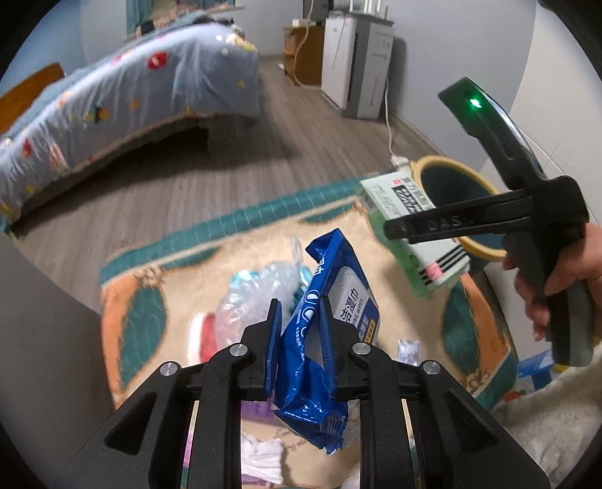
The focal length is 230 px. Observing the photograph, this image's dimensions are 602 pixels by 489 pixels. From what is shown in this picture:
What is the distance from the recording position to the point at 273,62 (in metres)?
2.105

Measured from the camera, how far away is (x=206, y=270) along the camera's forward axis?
27.5cm

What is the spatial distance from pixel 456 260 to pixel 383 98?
1.183m

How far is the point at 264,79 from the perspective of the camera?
154.5 cm

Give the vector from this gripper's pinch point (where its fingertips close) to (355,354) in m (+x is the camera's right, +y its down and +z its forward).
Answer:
(0.019, 0.002, -0.059)

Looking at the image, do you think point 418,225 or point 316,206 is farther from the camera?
point 316,206

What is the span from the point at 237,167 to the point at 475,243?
75.6 cm

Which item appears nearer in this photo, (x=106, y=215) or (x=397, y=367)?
(x=397, y=367)

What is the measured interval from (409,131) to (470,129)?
1.074 meters

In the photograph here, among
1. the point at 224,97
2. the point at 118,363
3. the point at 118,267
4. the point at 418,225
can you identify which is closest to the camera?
the point at 418,225

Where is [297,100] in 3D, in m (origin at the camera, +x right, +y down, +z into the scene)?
(-0.023, -0.889, 1.194)

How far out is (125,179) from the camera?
2.470ft

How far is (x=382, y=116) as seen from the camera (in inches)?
43.12

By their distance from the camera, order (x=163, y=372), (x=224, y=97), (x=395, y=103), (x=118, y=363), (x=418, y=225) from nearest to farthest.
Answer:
1. (x=163, y=372)
2. (x=418, y=225)
3. (x=118, y=363)
4. (x=224, y=97)
5. (x=395, y=103)

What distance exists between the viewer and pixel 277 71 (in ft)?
5.753

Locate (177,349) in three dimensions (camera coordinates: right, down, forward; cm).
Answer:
(-14.3, 11.6, 21.9)

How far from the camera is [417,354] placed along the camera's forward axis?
21.6 centimetres

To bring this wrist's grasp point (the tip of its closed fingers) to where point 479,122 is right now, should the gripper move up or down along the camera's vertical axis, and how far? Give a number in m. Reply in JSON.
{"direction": "up", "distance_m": 0.107}

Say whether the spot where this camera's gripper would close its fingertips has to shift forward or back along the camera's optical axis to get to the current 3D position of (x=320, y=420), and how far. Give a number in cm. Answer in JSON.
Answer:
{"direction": "back", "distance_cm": 5.9}

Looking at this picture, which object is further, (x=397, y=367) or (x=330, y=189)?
(x=330, y=189)

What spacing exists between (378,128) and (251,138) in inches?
25.01

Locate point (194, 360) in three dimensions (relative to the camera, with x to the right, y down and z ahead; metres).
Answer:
(-0.109, 0.114, 0.197)

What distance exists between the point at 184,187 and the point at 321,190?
0.584 meters

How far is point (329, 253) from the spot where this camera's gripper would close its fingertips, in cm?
3.9

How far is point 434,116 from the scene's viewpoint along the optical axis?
2.505 feet

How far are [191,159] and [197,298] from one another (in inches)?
30.12

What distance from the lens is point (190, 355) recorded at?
0.661 feet
